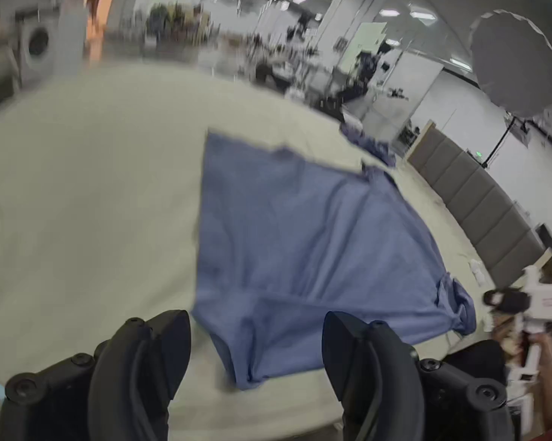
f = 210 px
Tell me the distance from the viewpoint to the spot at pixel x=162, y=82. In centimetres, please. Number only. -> 55.2
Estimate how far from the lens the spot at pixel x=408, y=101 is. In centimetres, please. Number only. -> 240.4
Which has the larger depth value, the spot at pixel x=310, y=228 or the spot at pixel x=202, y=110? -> spot at pixel x=202, y=110
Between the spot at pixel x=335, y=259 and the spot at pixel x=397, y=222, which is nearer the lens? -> spot at pixel x=335, y=259
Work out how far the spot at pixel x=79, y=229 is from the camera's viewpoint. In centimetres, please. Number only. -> 16.9
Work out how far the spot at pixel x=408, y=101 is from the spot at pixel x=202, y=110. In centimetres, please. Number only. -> 318.3
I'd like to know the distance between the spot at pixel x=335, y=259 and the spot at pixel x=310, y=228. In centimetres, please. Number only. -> 6.4
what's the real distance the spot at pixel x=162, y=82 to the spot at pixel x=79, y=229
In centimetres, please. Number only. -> 63.2
